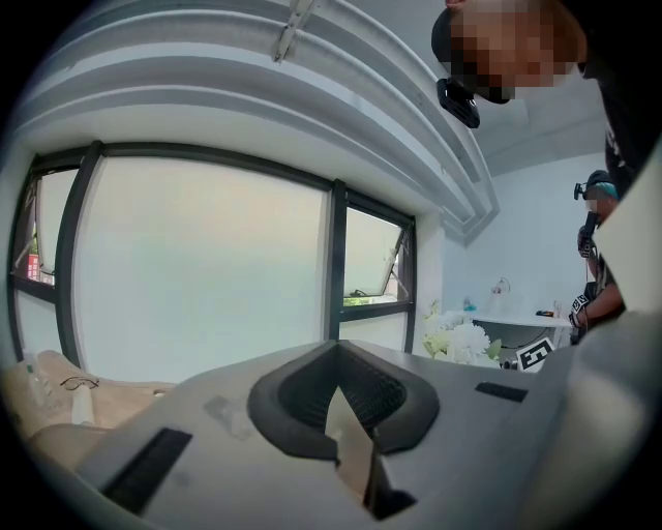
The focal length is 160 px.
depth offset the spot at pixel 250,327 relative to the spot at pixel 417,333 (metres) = -0.56
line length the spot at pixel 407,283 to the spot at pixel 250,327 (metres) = 1.36
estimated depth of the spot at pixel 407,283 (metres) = 1.44
